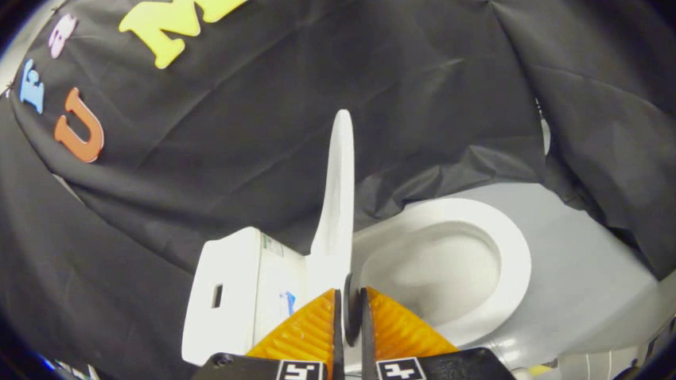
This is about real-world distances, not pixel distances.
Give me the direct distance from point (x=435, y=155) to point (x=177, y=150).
1078 mm
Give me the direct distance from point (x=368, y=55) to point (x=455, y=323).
894 mm
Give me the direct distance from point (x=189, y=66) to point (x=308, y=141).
557 mm
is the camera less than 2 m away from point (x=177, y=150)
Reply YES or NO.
YES
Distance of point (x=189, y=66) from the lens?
639 mm
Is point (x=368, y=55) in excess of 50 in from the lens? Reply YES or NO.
NO
